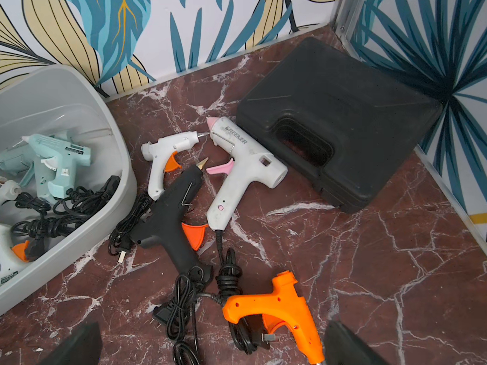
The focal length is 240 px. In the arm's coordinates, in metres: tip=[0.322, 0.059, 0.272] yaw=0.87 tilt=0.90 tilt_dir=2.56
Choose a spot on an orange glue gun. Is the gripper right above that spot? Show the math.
Orange glue gun: pixel (276, 310)
Where the gripper would land: (236, 322)
Offset right in the picture: about 0.049 m
Offset up in the picture: about 0.013 m
Picture right, in the arm's axes = (cos(yaw), sin(yaw)) = (cos(0.87), sin(0.87)) = (0.645, 0.764)
Picture up, in the arm's axes = (-sin(yaw), cos(yaw)) = (-0.764, 0.645)
Move = offset right * picture right + offset up * picture up = 0.049 * (0.645, 0.764) + 0.013 * (-0.764, 0.645) = (0.022, 0.046) m
Target = tip + move = (0.322, 0.059) + (0.022, 0.046) = (0.344, 0.105) m
Distance to move = sqrt(0.022^2 + 0.046^2) = 0.051 m
Lined up (within 0.02 m)? 0.051 >= 0.02, so no
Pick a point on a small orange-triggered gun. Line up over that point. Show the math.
Small orange-triggered gun: pixel (167, 153)
Where the gripper would land: (236, 322)
Offset right in the picture: about -0.113 m
Offset up in the picture: about 0.247 m
Picture right, in the arm's axes = (cos(yaw), sin(yaw)) = (cos(0.87), sin(0.87)) = (0.645, 0.764)
Picture up, in the arm's axes = (-sin(yaw), cos(yaw)) = (-0.764, 0.645)
Move = offset right * picture right + offset up * picture up = -0.113 * (0.645, 0.764) + 0.247 * (-0.764, 0.645) = (-0.262, 0.073) m
Target = tip + move = (0.322, 0.059) + (-0.262, 0.073) = (0.060, 0.132) m
Distance to move = sqrt((-0.262)^2 + 0.073^2) = 0.272 m
Lined up before the move (within 0.02 m)? 0.272 >= 0.02, so no
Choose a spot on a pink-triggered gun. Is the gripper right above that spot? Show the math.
Pink-triggered gun: pixel (243, 163)
Where the gripper would land: (236, 322)
Offset right in the picture: about 0.017 m
Offset up in the picture: about 0.208 m
Picture right, in the arm's axes = (cos(yaw), sin(yaw)) = (cos(0.87), sin(0.87)) = (0.645, 0.764)
Picture up, in the arm's axes = (-sin(yaw), cos(yaw)) = (-0.764, 0.645)
Move = offset right * picture right + offset up * picture up = 0.017 * (0.645, 0.764) + 0.208 * (-0.764, 0.645) = (-0.148, 0.147) m
Target = tip + move = (0.322, 0.059) + (-0.148, 0.147) = (0.174, 0.206) m
Distance to move = sqrt((-0.148)^2 + 0.147^2) = 0.209 m
Lined up (within 0.02 m)? 0.209 >= 0.02, so no
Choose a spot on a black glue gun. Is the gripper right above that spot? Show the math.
Black glue gun: pixel (171, 219)
Where the gripper would land: (236, 322)
Offset right in the picture: about -0.094 m
Offset up in the picture: about 0.129 m
Picture right, in the arm's axes = (cos(yaw), sin(yaw)) = (cos(0.87), sin(0.87)) = (0.645, 0.764)
Picture up, in the arm's axes = (-sin(yaw), cos(yaw)) = (-0.764, 0.645)
Move = offset right * picture right + offset up * picture up = -0.094 * (0.645, 0.764) + 0.129 * (-0.764, 0.645) = (-0.159, 0.011) m
Target = tip + move = (0.322, 0.059) + (-0.159, 0.011) = (0.163, 0.070) m
Distance to move = sqrt((-0.159)^2 + 0.011^2) = 0.159 m
Lined up (within 0.02 m)? 0.159 >= 0.02, so no
